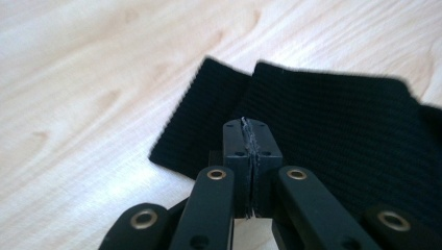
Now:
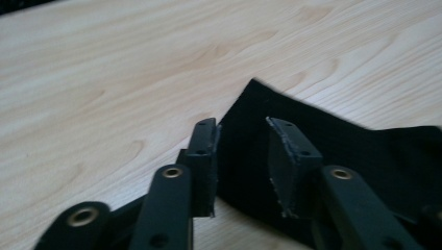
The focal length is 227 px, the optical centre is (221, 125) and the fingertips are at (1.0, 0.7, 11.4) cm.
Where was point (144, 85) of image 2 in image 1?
[44, 67]
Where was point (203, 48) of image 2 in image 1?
[110, 14]
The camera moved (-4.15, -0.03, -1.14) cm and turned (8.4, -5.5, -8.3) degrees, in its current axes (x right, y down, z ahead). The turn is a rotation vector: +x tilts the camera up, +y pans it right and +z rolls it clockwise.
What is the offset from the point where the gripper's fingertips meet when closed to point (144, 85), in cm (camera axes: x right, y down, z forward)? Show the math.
Match in image 1: (44, 67)
Lens distortion: small
Corrected for the turn = (44, 67) rotated by (-8.4, 5.5, 8.3) degrees = (88, 83)
Disparity in x = 88 - 144 = -56 px
Pixels from centre = 88 - 221 = -133 px
Depth = (focal length * move right - pixels from centre * move ahead) / disparity = (227 * (-4.15) - (-133) * (-1.14)) / (-56) = (-942.05 - 151.62) / (-56) = -1093.67 / (-56) = 19.5 cm
Right of the camera = (x - centre x) * depth / focal length = (144 - 221) * 19.5 / 227 = -6.6 cm
Down from the camera = (y - centre y) * depth / focal length = (85 - 125) * 19.5 / 227 = -3.4 cm
From the fingertips = (right, down, depth) - fingertips = (-6.6, -3.4, 19.5) - (1.0, 0.7, 11.4) = (-7.6, -4.1, 8.1) cm
If I closed now, would that point be between the fingertips? no
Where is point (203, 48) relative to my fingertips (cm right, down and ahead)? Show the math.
Match in image 1: (110, 14)
Lens distortion: small
Corrected for the turn = (110, 14) rotated by (-8.4, 5.5, 8.3) degrees = (155, 44)
Disparity in x = 155 - 203 = -48 px
Pixels from centre = 155 - 221 = -66 px
Depth = (focal length * move right - pixels from centre * move ahead) / disparity = (227 * (-4.15) - (-66) * (-1.14)) / (-48) = (-942.05 - 75.24) / (-48) = -1017.29 / (-48) = 21.2 cm
Right of the camera = (x - centre x) * depth / focal length = (203 - 221) * 21.2 / 227 = -1.7 cm
Down from the camera = (y - centre y) * depth / focal length = (48 - 125) * 21.2 / 227 = -7.2 cm
From the fingertips = (right, down, depth) - fingertips = (-1.7, -7.2, 21.2) - (1.0, 0.7, 11.4) = (-2.7, -7.9, 9.8) cm
If I closed now, would that point be between the fingertips? no
